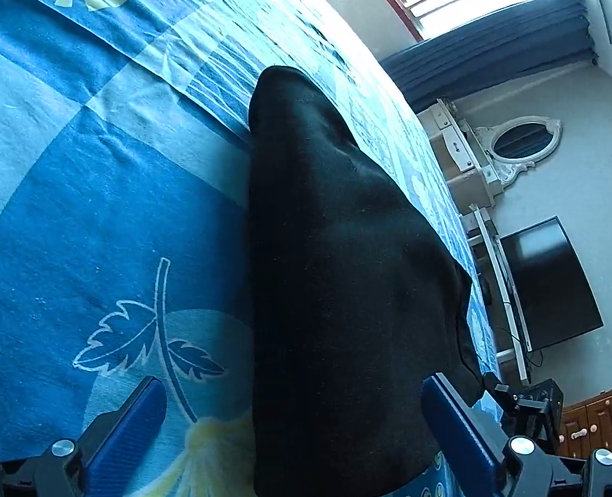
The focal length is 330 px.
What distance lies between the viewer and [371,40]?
261.6 cm

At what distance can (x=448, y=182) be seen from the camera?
235.3 centimetres

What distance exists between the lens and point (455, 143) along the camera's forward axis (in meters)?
2.457

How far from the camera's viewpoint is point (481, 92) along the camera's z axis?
2849mm

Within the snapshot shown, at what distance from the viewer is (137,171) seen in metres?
0.131

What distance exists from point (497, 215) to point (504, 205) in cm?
11.5

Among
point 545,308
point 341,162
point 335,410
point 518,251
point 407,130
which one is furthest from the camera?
point 518,251

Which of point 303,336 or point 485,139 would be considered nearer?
point 303,336

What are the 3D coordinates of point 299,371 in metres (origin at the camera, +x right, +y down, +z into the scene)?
(-0.002, 0.045, 0.118)

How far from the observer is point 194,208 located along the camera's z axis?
151 millimetres

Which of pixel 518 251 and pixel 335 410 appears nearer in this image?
pixel 335 410

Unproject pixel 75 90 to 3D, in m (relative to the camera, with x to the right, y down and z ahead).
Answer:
(-0.106, -0.078, 0.115)

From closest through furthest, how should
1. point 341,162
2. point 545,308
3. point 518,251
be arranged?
point 341,162, point 545,308, point 518,251

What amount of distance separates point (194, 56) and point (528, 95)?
374.3 centimetres

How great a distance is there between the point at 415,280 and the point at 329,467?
0.436 ft

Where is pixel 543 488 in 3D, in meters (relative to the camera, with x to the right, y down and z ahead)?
(0.057, 0.053, 0.047)

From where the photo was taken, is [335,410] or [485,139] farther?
[485,139]

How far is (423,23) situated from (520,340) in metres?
2.832

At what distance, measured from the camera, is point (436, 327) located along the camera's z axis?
0.693 ft

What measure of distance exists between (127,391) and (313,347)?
0.069 meters

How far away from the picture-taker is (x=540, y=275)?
1.756m

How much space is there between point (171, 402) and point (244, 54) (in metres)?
0.296

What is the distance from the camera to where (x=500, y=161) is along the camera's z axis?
8.333 feet
